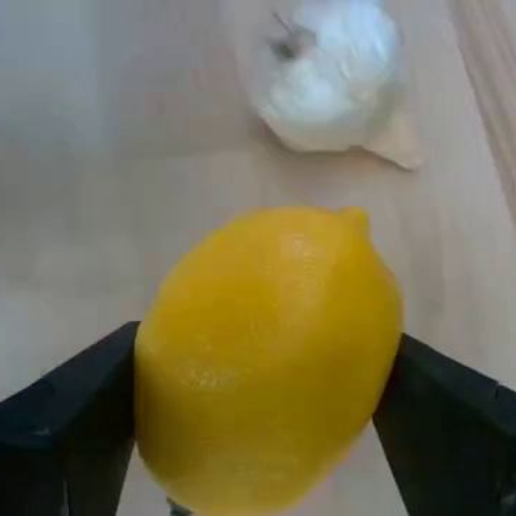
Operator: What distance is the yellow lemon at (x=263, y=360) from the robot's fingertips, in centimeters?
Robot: 3.3 cm
